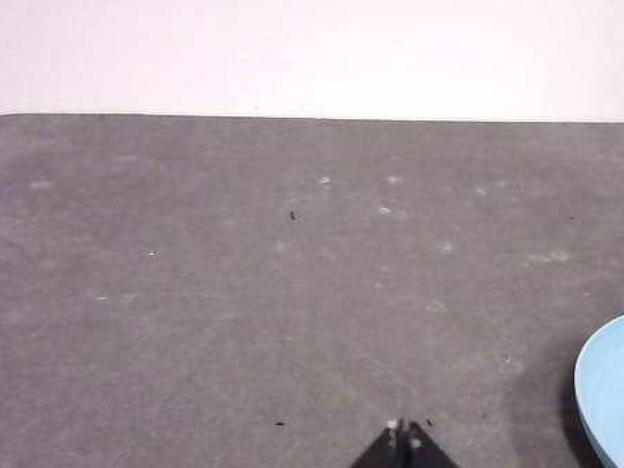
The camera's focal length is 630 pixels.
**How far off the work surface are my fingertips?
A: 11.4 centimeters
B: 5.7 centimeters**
A

